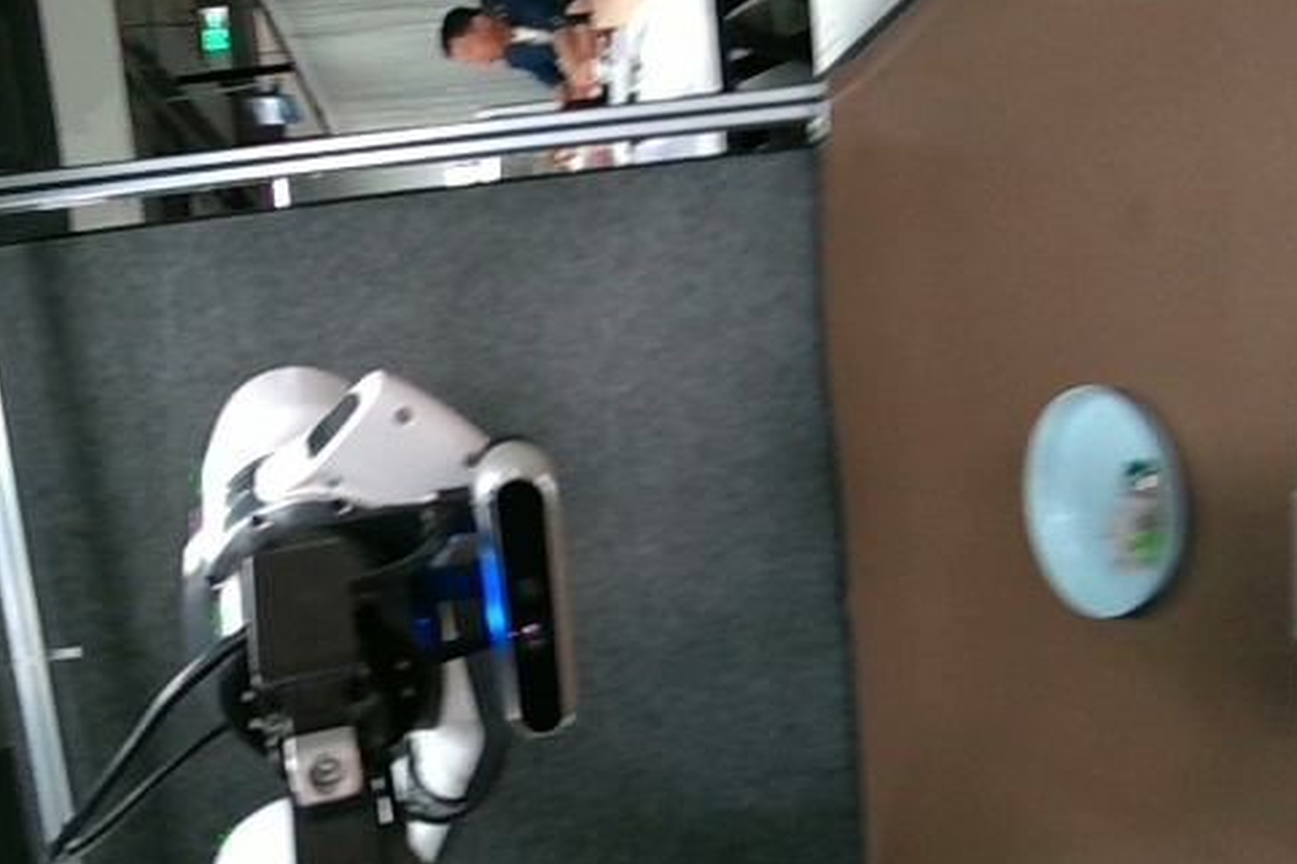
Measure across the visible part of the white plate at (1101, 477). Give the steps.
Real span: about 18.0 cm
Opposite edges: (1104, 388), (1104, 617)
Span in the image = 617 - 388 = 229 px
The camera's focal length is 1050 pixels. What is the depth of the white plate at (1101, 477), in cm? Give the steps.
Distance = focal length * real span / span in the image = 1050 * 18.0 / 229 = 82.5 cm
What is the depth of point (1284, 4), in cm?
61.2
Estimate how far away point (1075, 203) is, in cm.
84.3
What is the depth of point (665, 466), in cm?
151.3
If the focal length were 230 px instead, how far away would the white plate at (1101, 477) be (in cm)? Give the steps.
Distance = focal length * real span / span in the image = 230 * 18.0 / 229 = 18.1 cm
